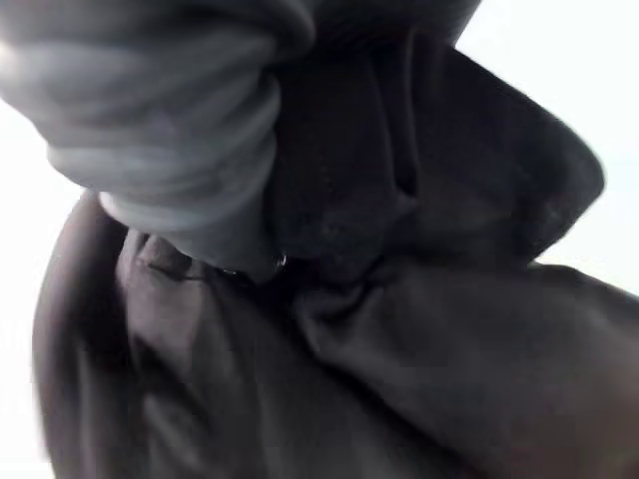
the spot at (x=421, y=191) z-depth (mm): 86
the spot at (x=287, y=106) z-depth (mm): 67
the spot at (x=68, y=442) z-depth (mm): 91
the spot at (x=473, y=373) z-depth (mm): 86
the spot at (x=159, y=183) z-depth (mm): 56
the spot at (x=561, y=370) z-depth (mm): 90
